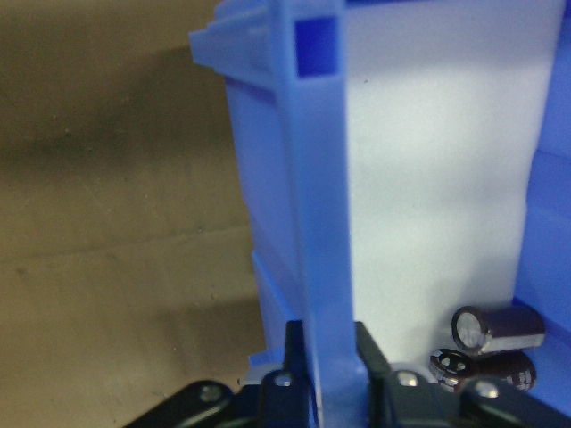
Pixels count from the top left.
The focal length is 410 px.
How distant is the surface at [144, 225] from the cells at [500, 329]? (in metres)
0.239 metres
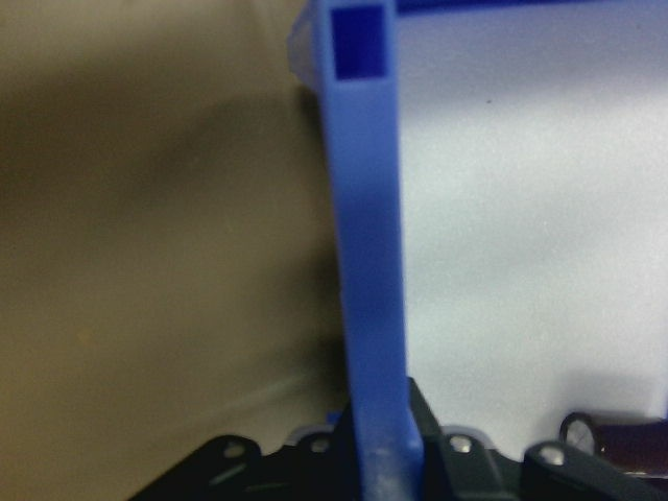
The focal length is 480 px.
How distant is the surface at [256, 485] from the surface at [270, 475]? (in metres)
0.004 metres
